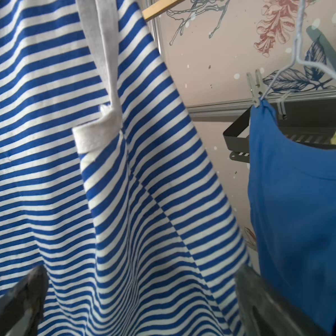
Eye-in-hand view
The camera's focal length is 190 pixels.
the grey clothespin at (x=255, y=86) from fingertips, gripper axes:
right 19 cm, up 6 cm and forward 27 cm
